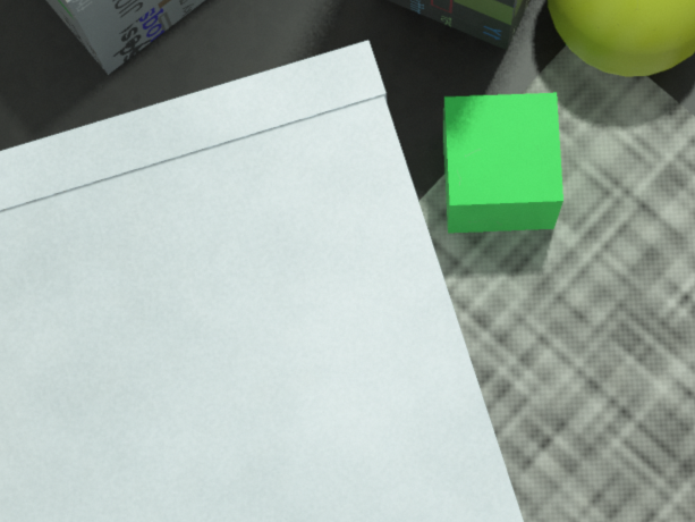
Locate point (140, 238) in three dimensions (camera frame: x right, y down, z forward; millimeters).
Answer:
(-39, -4, 297)

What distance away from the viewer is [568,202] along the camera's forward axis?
0.610 meters

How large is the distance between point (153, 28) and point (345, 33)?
2.97 inches

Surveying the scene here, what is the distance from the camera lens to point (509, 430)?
0.591m

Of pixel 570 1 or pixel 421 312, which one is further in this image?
pixel 570 1

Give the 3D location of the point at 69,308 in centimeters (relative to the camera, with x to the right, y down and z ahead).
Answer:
(-5.1, 0.9, 29.5)

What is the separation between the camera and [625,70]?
1.938ft

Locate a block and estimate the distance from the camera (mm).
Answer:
(502, 162), 572 mm

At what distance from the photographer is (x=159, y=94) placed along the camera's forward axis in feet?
2.062

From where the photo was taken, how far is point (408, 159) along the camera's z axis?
2.027 ft

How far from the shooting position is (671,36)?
0.574m

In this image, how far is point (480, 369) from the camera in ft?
1.959

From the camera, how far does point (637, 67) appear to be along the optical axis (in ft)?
1.923

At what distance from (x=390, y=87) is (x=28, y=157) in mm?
336

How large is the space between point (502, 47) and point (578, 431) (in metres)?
0.154

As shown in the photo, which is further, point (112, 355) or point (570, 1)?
point (570, 1)

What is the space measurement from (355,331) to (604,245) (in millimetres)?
330

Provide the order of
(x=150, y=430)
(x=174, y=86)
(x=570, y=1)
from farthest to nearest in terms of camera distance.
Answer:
(x=174, y=86) > (x=570, y=1) > (x=150, y=430)
